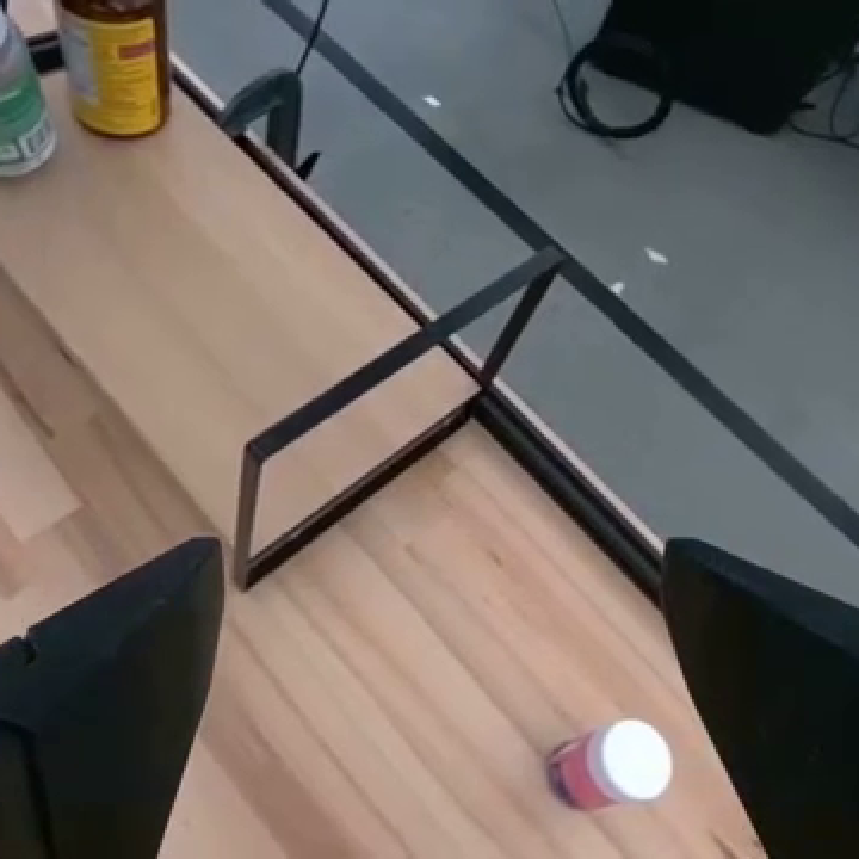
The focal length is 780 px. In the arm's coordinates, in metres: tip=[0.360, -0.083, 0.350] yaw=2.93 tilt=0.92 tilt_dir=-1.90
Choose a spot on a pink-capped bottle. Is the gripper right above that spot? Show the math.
Pink-capped bottle: pixel (612, 769)
Spot straight below the gripper: (298, 816)
Error right in the image ≈ 0.150 m
Error up in the image ≈ 0.017 m
Image right, in the arm's axes = (cos(yaw), sin(yaw)) = (cos(2.93), sin(2.93)) = (-0.978, 0.210)
Image up, in the arm's axes = (-sin(yaw), cos(yaw)) = (-0.210, -0.978)
Move = error right × image right + error up × image up = 0.150 × (-0.978, 0.210) + 0.017 × (-0.210, -0.978) = (-0.150, 0.015) m
New position = tip + move = (0.360, -0.083) + (-0.150, 0.015) = (0.210, -0.068) m
Length of the move = √((-0.150)² + 0.015²) = 0.151 m
Lined up (within 0.02 m)? 0.151 ≥ 0.02, so no
